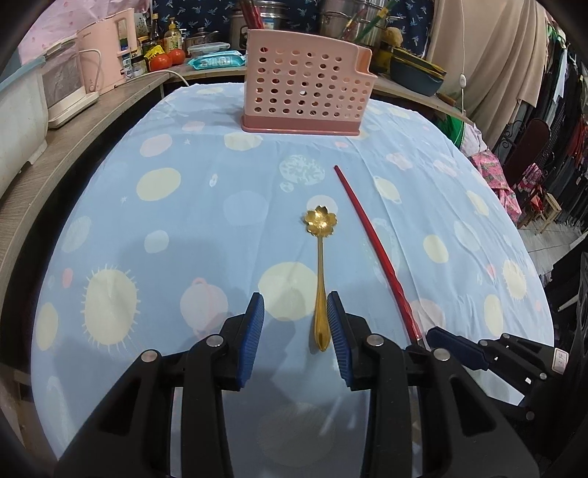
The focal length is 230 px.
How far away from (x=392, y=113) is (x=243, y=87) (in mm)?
352

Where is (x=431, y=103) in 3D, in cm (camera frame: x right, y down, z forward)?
(47.9, -47.0, 57.8)

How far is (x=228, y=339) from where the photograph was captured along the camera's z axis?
3.17 inches

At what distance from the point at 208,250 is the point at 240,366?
119mm

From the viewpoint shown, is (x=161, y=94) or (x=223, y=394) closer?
(x=223, y=394)

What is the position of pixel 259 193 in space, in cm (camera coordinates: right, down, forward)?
(-3.4, -4.4, 21.4)

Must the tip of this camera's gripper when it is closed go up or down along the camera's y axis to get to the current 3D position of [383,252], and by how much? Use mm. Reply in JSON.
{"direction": "up", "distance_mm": 23}

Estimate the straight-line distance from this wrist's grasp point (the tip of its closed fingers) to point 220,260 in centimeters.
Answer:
7.0

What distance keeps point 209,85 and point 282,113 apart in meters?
0.300

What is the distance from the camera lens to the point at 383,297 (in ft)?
0.540

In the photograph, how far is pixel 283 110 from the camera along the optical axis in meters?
0.269

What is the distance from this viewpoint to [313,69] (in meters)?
0.225

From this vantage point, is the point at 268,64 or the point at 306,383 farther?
the point at 268,64

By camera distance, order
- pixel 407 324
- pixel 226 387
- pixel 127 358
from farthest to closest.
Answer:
pixel 407 324
pixel 127 358
pixel 226 387

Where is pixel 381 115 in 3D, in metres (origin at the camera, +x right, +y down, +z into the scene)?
(0.187, -0.264, 0.410)

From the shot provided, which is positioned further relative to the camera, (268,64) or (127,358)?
(268,64)

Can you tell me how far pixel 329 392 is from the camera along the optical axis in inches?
4.71

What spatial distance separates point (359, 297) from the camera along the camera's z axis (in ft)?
0.535

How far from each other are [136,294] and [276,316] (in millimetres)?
108

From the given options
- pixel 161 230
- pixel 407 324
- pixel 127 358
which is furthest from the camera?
pixel 161 230

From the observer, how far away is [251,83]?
9.13 inches

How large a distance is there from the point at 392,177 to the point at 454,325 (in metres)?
0.191

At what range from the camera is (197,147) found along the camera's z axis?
0.813 ft

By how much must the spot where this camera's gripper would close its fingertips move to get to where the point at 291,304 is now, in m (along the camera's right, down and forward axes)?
(-0.002, 0.011, 0.024)

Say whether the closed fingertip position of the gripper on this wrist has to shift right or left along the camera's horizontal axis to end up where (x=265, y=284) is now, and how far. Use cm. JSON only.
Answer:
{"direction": "left", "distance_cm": 2.1}

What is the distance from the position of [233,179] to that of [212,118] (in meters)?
0.158

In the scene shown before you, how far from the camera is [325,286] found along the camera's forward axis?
0.166 meters
